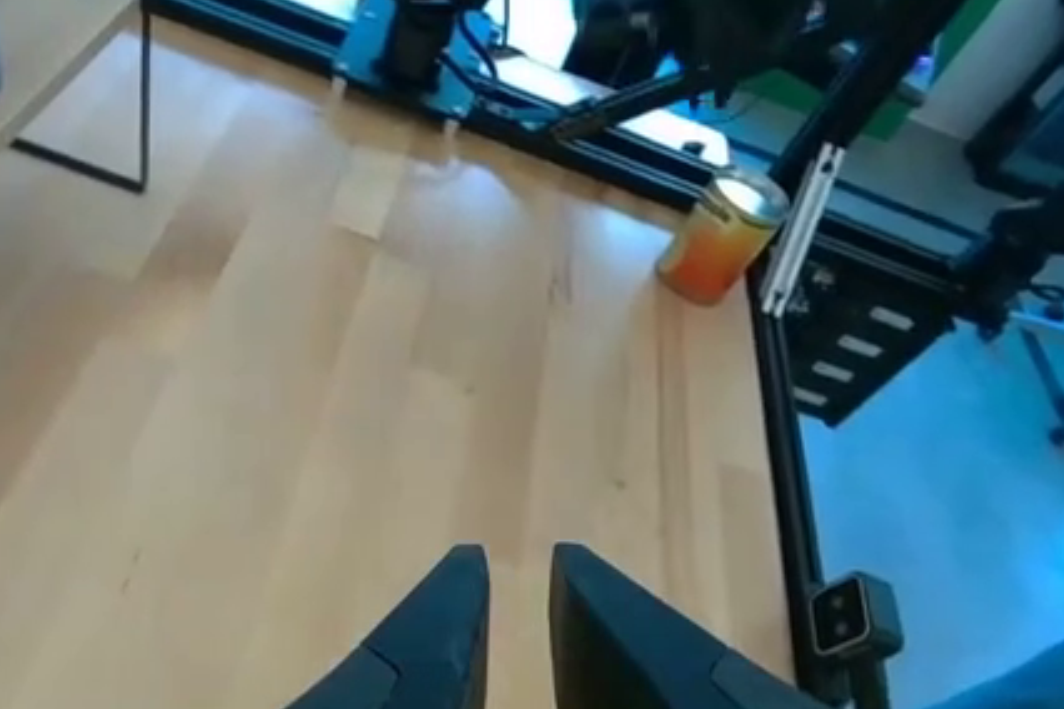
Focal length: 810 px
**Do you know how wide the can at column 743, row 203 is?**
The breadth of the can at column 743, row 203 is about 6.5 centimetres.

**Tell me how far into the scene the can at column 743, row 203 sits, measured from the camera.**
The camera is separated from the can at column 743, row 203 by 63.1 centimetres.

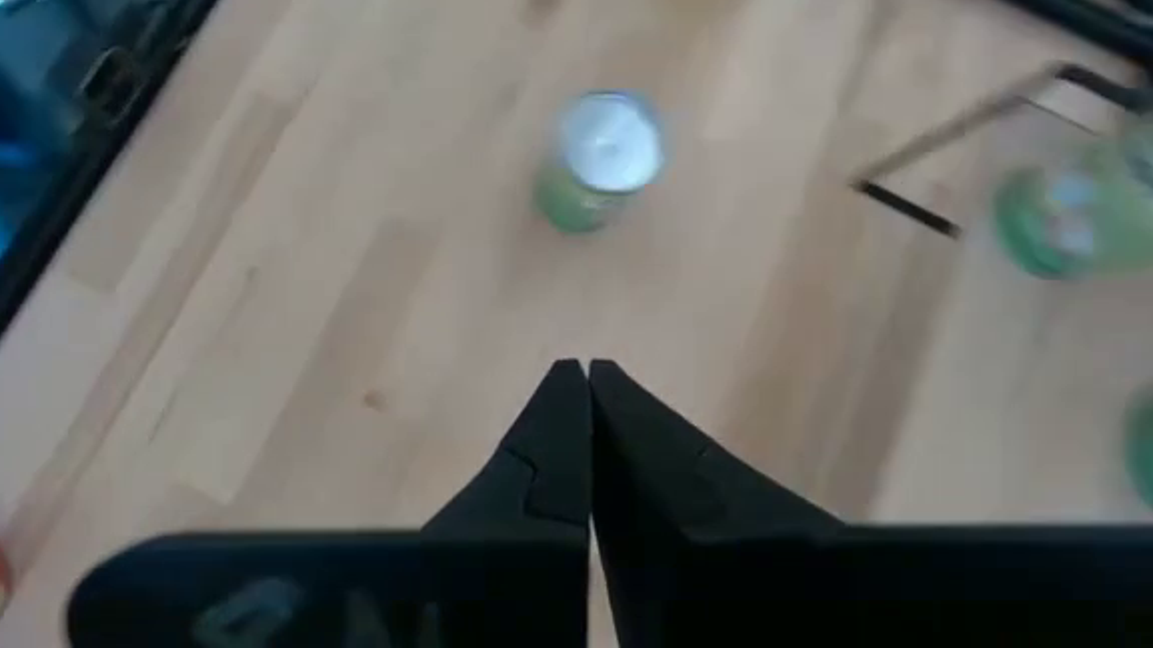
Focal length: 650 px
**Tell me how far into the scene the can at column 607, row 161 sits, measured from the camera.**
The camera is separated from the can at column 607, row 161 by 39.7 centimetres.

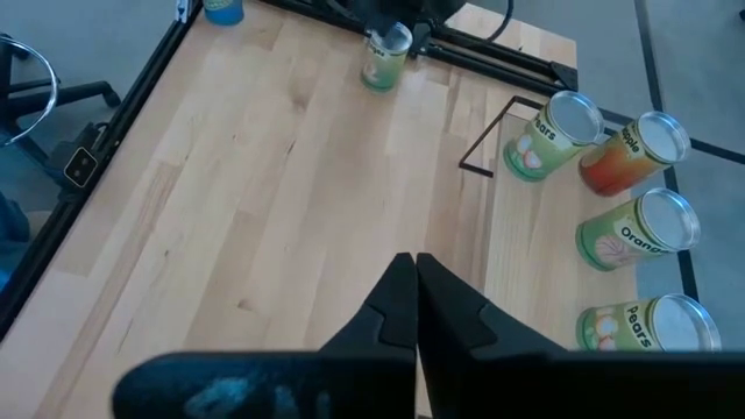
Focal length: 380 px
**Tell me how far into the scene the green can at column 387, row 48 sits, measured from the camera.**
The camera is separated from the green can at column 387, row 48 by 59.6 centimetres.

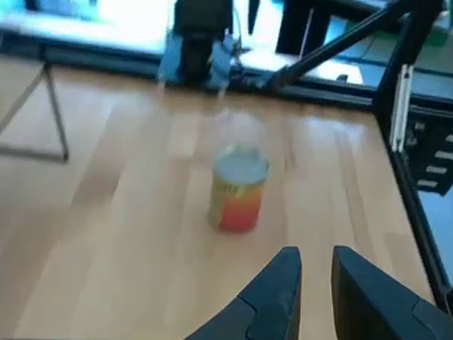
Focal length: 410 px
**Tell me how far into the scene the can at column 239, row 164 sits, measured from the camera.**
The camera is separated from the can at column 239, row 164 by 47.9 centimetres.

